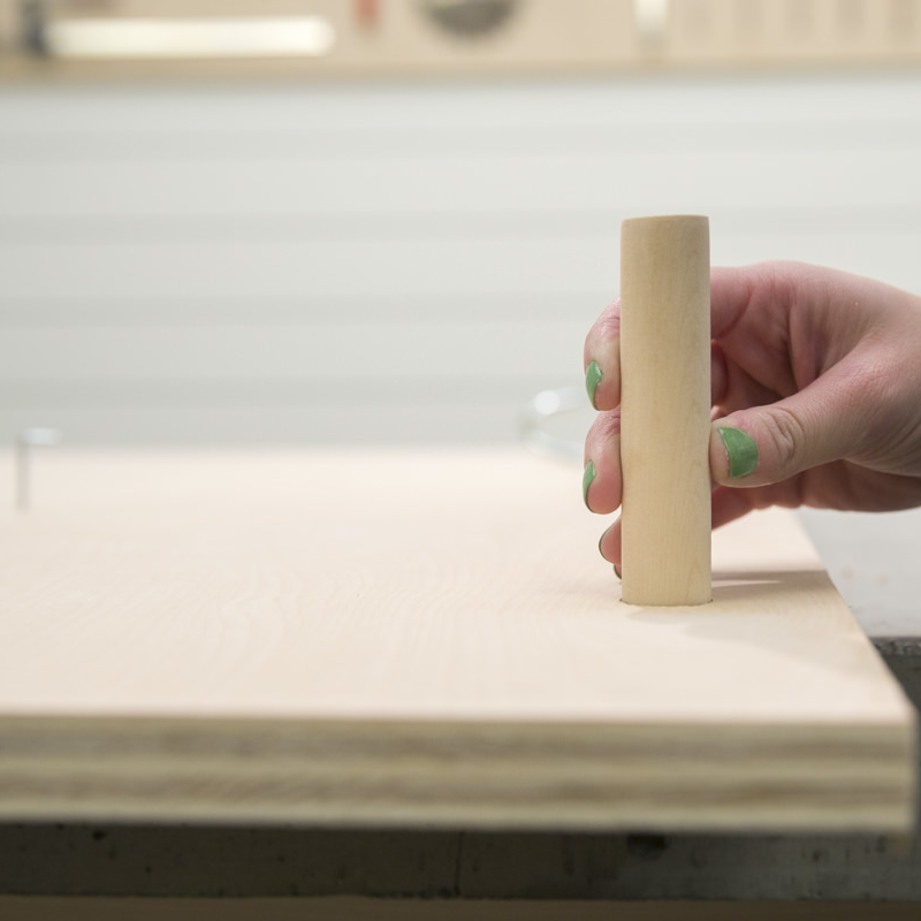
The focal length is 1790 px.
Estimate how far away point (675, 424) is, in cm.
60.5
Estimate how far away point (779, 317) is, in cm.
71.0
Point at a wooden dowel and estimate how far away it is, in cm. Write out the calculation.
Position in the image: (665, 412)
Endpoints: (665, 219), (665, 602)
Span in pixels = 602 − 219 = 383 px
Real span ≈ 13.0 cm
Distance from the camera = focal length × real span / span in pixels = 1790 × 13.0 / 383 = 60.8 cm
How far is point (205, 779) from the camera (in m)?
0.488
